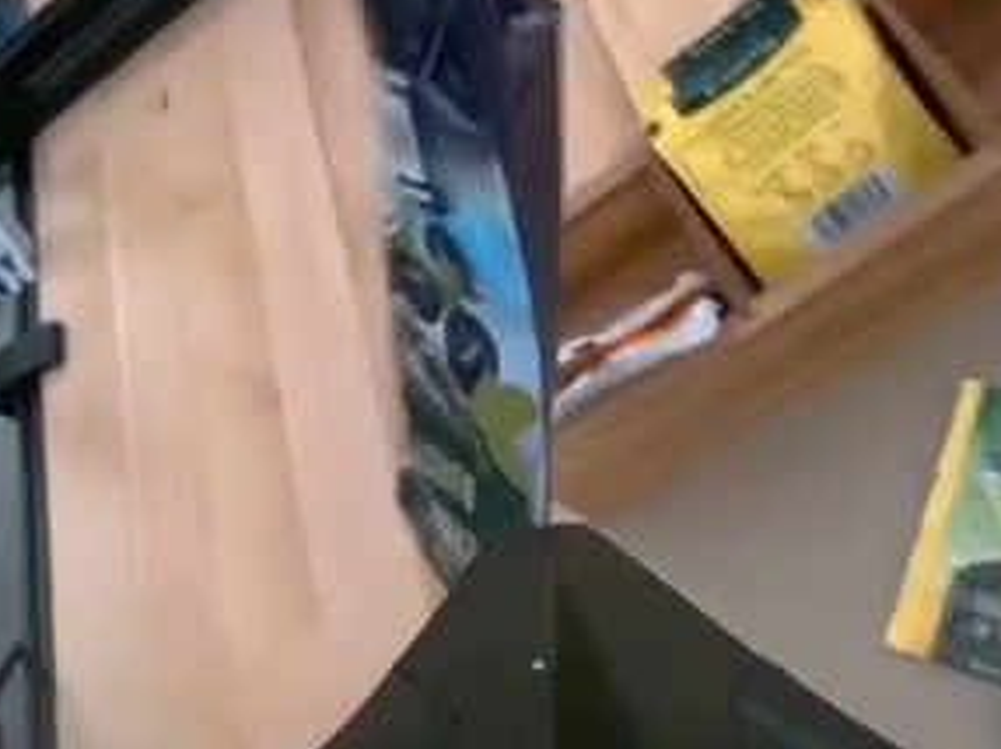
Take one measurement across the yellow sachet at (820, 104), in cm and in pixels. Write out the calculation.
True size ≈ 6.5 cm
Endpoints: (694, 190), (891, 57)
Size in pixels = sqrt((891 - 694)^2 + (190 - 57)^2) = 238 px
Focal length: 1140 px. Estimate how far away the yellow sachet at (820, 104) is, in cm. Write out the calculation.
Distance from the camera = focal length * true size / size in pixels = 1140 * 6.5 / 238 = 31.1 cm
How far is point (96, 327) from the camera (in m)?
0.579
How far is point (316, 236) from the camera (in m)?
0.505
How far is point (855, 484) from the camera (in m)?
0.326
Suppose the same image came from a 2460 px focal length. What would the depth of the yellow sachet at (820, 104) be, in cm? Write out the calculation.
Distance from the camera = focal length * true size / size in pixels = 2460 * 6.5 / 238 = 67.2 cm
